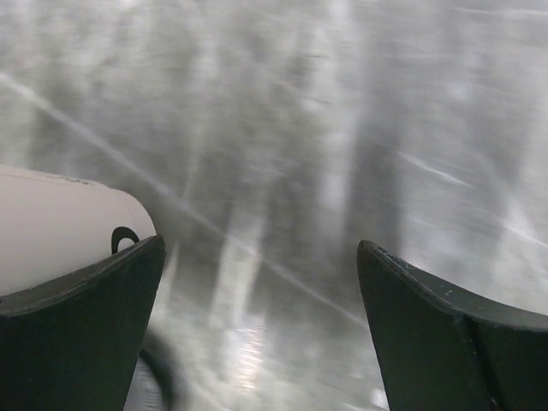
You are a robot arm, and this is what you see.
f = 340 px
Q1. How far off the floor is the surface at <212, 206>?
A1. About 0.0 centimeters.

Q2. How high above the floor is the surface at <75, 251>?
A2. About 5.9 centimeters.

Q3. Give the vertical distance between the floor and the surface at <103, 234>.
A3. About 4.3 centimeters.

